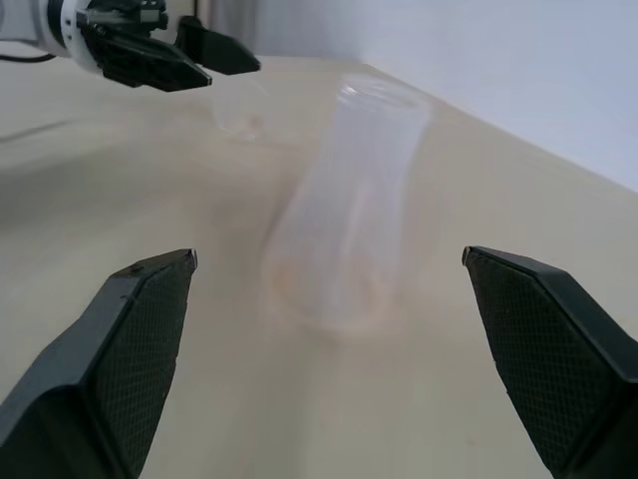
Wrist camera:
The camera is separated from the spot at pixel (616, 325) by 0.063 m.
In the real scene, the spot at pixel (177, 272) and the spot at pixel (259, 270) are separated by 0.175 m, point to point.
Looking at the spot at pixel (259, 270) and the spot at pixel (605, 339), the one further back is the spot at pixel (259, 270).
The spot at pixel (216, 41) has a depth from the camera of 0.320 m.
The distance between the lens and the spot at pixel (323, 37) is 0.900 m.
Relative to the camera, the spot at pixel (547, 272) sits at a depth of 0.074 m.
